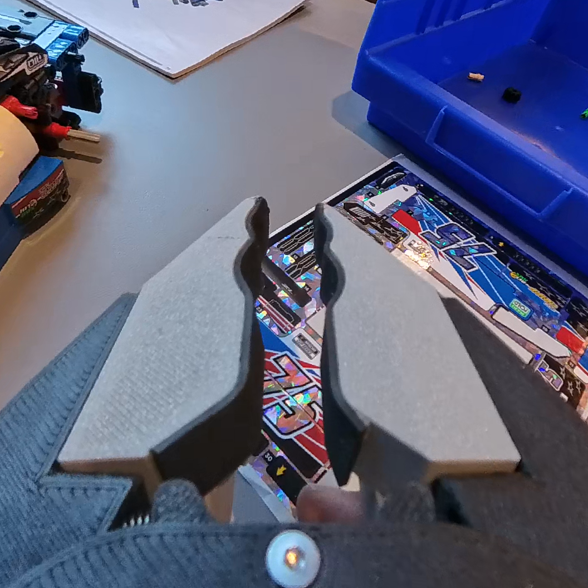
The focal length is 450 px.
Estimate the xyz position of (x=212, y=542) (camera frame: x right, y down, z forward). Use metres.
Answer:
(-0.009, 0.027, 0.054)

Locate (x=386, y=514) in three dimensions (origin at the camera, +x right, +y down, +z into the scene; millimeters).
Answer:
(12, 28, 62)

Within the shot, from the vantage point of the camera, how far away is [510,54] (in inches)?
15.69

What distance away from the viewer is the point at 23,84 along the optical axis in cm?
19.1

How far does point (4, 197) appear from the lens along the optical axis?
0.18m

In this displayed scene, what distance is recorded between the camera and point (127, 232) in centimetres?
21.6

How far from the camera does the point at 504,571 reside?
5.2 centimetres

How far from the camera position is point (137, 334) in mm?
86

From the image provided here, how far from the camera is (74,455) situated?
0.07 meters

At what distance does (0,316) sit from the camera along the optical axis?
0.600ft

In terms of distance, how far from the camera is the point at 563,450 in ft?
0.23
